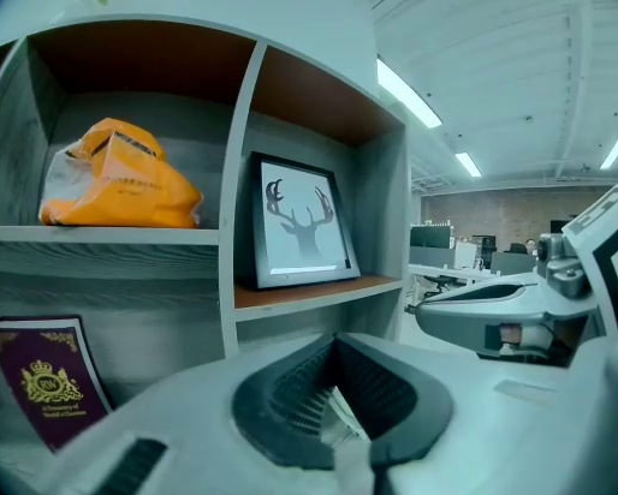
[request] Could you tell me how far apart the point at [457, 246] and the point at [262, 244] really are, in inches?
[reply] about 92 in
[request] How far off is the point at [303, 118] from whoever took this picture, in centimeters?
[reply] about 27 cm
